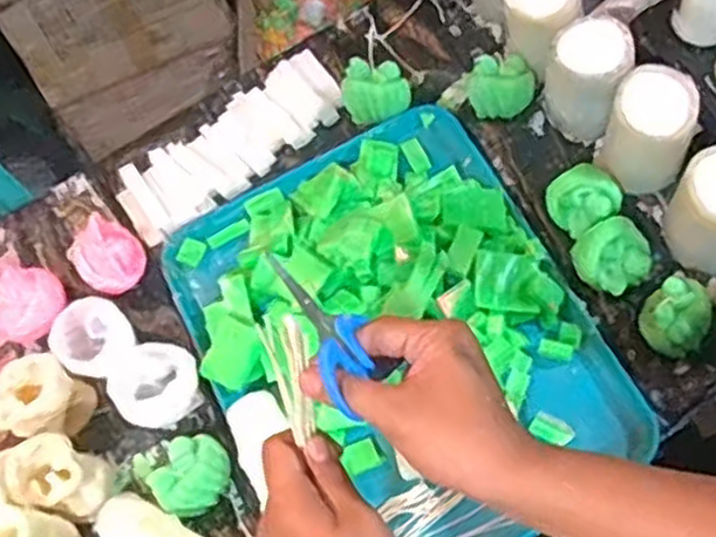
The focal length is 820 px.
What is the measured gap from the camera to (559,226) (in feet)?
2.634

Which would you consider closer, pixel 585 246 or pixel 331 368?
pixel 331 368

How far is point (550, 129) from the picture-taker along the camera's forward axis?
84.8 centimetres

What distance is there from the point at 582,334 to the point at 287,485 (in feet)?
1.286

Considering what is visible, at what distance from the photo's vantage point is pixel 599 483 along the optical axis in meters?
0.436

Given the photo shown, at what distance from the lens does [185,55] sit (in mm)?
1526

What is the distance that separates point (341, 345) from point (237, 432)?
0.333 meters

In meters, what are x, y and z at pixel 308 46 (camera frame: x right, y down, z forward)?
(-0.054, -0.251, 0.944)

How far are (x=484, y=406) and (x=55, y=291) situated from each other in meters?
0.544

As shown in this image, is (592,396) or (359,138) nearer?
(592,396)

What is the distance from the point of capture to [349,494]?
0.494 metres

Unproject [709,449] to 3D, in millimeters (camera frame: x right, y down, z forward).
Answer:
(475, 246, 1067)

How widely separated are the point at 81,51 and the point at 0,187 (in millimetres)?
261

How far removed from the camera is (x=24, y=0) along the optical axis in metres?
1.342

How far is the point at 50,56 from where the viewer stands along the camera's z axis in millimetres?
1435

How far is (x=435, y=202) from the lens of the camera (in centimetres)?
80.9

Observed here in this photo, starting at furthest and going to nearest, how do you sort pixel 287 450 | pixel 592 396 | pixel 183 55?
pixel 183 55 > pixel 592 396 > pixel 287 450

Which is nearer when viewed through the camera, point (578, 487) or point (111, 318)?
point (578, 487)

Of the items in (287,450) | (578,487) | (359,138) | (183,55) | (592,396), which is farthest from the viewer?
(183,55)

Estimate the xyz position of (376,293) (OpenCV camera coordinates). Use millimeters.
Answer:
(19, 24, 787)

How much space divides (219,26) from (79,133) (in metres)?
0.321

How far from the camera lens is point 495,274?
2.538 ft

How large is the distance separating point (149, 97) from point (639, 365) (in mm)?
1095
